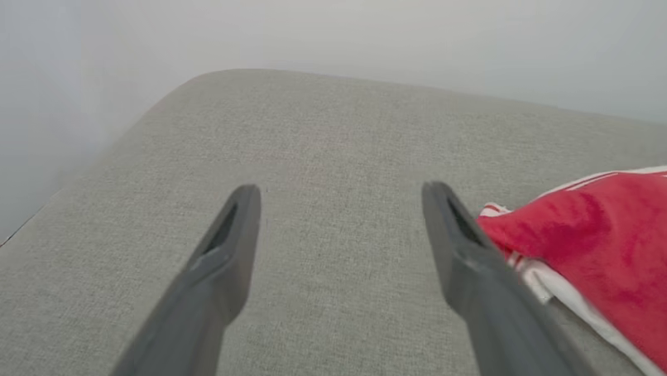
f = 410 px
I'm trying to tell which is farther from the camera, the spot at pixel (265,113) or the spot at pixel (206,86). The spot at pixel (206,86).
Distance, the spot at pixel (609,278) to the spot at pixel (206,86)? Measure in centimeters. 43.8 cm.
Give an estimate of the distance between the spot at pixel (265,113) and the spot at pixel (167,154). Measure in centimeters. 10.3 cm.
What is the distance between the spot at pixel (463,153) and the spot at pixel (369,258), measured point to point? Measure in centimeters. 14.3 cm.
